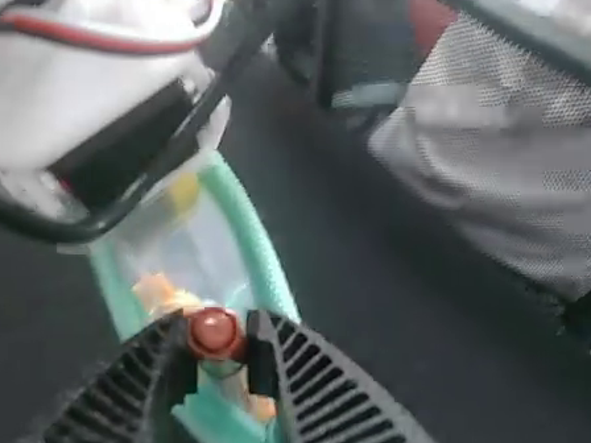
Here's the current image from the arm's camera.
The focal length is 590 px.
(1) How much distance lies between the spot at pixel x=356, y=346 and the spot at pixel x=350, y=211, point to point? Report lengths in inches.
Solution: 4.9
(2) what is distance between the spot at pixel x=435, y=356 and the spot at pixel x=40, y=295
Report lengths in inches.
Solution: 9.3
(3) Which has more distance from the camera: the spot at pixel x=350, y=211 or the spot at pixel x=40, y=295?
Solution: spot at pixel x=350, y=211
